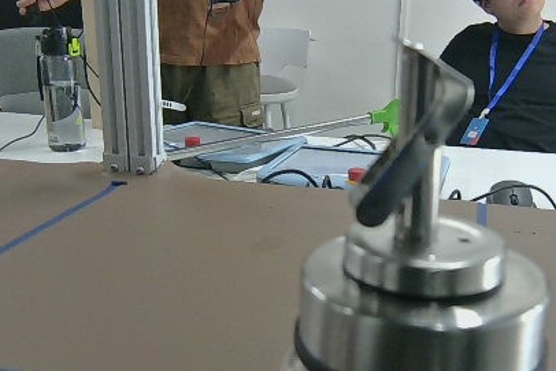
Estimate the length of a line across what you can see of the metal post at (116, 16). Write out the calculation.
Physical size ~ 6.6 cm
Edge pixels: (94, 18), (156, 15)
Size in the image = sqrt((156 - 94)**2 + (18 - 15)**2) = 62 px
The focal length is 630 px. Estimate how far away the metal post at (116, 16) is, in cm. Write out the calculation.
Distance from the camera = focal length * physical size / size in the image = 630 * 6.6 / 62 = 67.1 cm
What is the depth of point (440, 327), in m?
0.11
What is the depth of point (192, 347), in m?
0.40
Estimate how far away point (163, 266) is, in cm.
51.6
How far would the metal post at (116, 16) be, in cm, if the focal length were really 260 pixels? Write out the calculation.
Distance from the camera = focal length * physical size / size in the image = 260 * 6.6 / 62 = 27.7 cm
